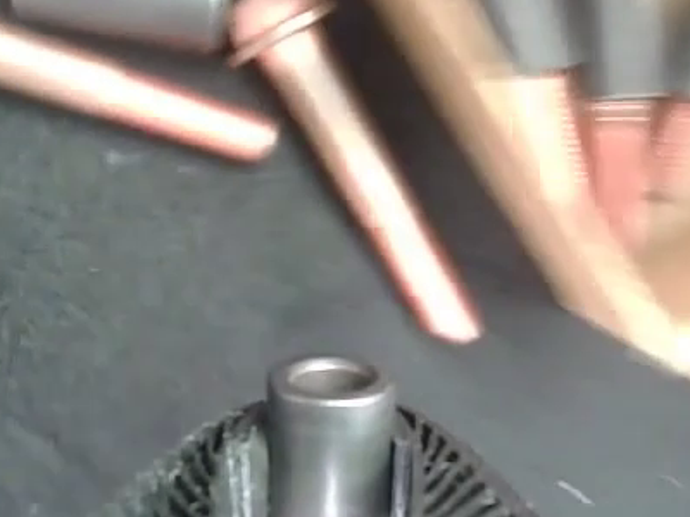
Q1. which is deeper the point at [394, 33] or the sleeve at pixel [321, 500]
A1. Farther: the point at [394, 33]

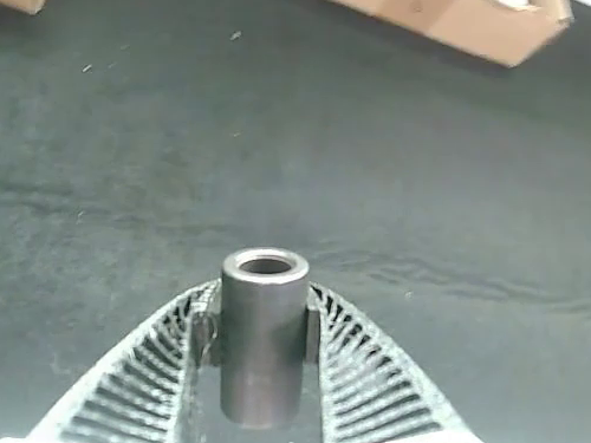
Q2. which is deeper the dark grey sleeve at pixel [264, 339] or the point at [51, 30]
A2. Farther: the point at [51, 30]

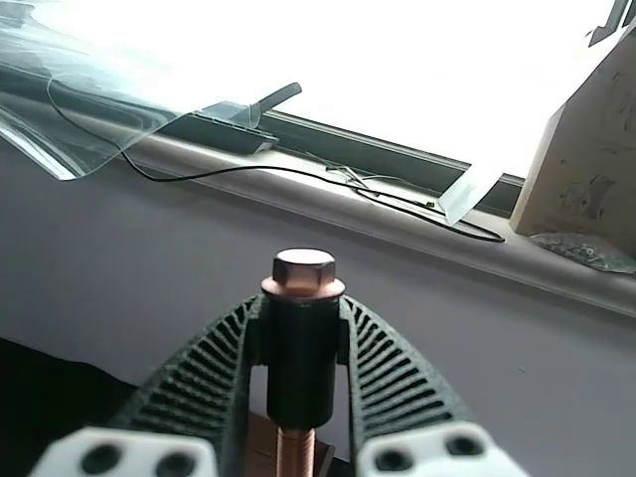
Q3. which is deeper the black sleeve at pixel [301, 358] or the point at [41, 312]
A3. Farther: the point at [41, 312]

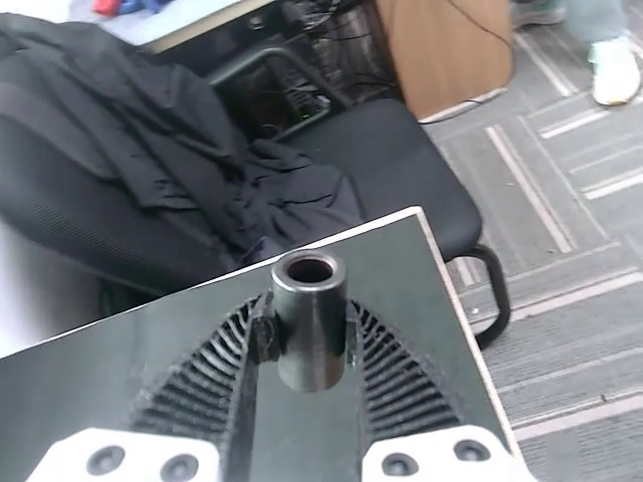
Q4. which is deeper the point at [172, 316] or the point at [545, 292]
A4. Farther: the point at [545, 292]

